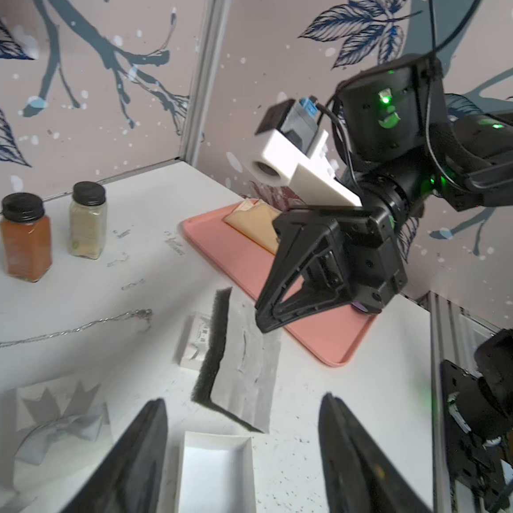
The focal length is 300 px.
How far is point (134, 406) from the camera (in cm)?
32.8
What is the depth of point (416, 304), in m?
0.66
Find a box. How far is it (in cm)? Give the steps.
Location: (216, 460)
Endpoints: (179, 472), (252, 472)
Apparent size = 252 - 179 = 73 px
Actual size ≈ 7.5 cm
Depth = focal length * actual size / apparent size = 300 * 7.5 / 73 = 30.8 cm
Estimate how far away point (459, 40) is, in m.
0.52
